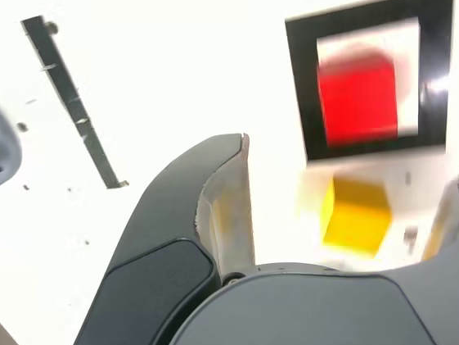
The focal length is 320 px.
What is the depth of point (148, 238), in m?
0.076
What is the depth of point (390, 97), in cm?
17.6
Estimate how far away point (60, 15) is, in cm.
23.0
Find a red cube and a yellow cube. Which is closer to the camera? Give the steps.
Red cube: at (357, 101), depth ≈ 18.1 cm
Yellow cube: at (356, 217), depth ≈ 22.4 cm
Depths: 18.1 < 22.4
Answer: red cube
